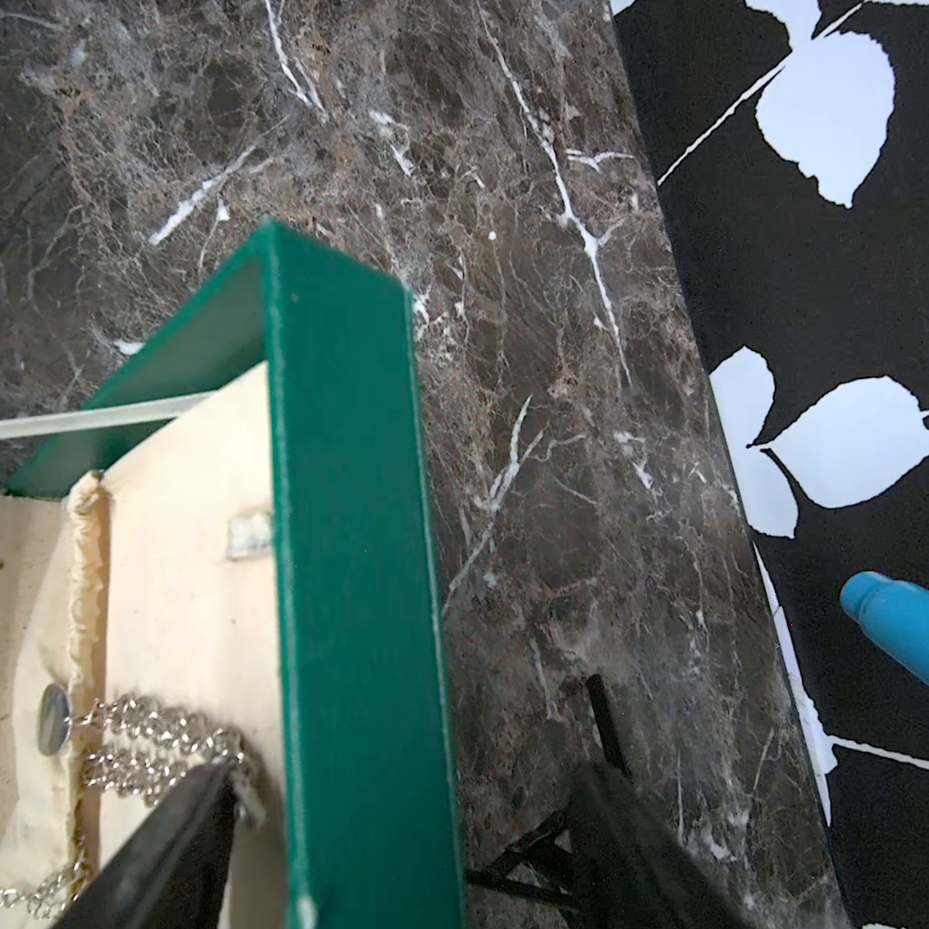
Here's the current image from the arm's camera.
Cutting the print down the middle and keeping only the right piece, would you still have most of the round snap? no
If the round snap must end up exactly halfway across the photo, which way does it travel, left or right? right
